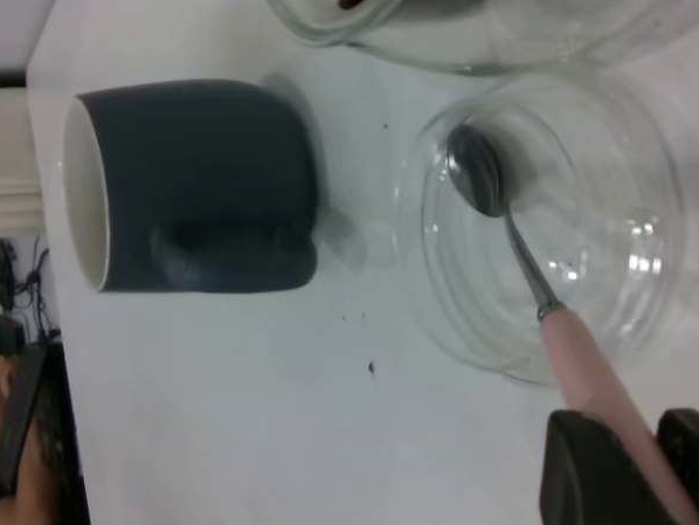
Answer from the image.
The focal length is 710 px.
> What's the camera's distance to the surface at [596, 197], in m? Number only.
0.189
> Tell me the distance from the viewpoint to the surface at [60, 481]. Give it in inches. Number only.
58.6
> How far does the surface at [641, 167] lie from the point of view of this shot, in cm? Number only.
17.7
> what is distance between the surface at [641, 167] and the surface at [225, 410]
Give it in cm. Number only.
32.4
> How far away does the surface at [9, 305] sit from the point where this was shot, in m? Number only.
1.866
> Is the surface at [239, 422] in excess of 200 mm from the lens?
Yes.
